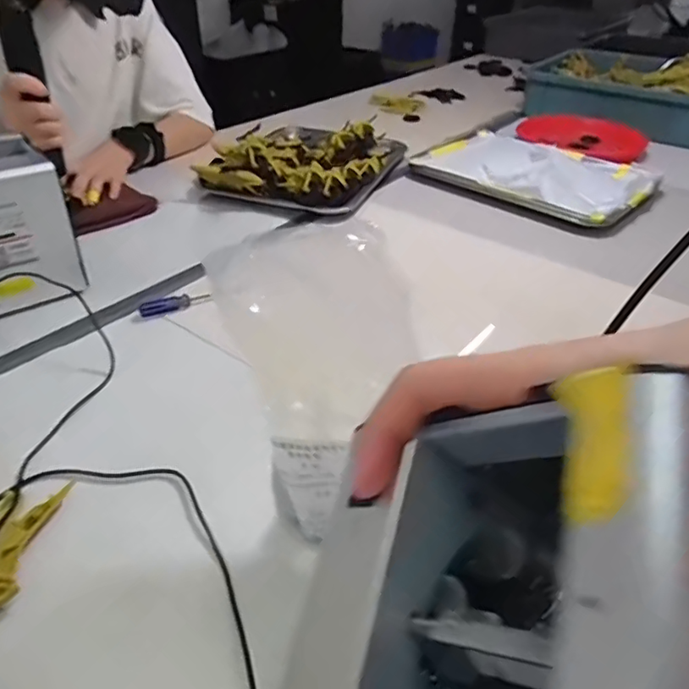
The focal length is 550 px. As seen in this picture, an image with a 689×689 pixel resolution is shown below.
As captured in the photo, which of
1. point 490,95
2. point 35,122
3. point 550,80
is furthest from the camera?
point 490,95

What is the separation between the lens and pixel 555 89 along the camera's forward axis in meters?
1.173

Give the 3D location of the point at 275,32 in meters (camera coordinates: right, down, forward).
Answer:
(-0.282, -1.275, 2.262)

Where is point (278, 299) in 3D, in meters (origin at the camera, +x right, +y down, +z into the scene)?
(-0.039, -0.027, 0.328)

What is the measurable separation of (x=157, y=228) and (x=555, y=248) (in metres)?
0.581

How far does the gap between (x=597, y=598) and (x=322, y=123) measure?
1254 millimetres

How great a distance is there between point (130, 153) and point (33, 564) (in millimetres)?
690

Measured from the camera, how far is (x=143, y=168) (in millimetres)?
889

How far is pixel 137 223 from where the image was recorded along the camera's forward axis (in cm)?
78.6

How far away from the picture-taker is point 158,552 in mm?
368

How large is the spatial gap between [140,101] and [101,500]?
0.784 meters

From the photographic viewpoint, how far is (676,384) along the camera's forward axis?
0.124 meters

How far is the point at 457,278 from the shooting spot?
682 millimetres

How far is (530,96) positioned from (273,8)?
147.2 centimetres

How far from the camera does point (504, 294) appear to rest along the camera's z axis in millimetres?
671

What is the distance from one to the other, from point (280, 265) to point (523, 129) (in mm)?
930

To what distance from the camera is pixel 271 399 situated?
33.5 cm

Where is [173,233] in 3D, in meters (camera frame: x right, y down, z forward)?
(-0.248, -0.162, 0.804)

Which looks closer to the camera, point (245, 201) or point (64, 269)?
point (64, 269)

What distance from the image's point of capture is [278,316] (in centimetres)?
32.9

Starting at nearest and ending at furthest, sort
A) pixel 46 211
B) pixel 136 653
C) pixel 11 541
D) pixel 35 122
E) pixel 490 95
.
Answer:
pixel 136 653 → pixel 11 541 → pixel 46 211 → pixel 35 122 → pixel 490 95

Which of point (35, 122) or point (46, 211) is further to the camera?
point (35, 122)

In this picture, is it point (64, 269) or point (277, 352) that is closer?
point (277, 352)
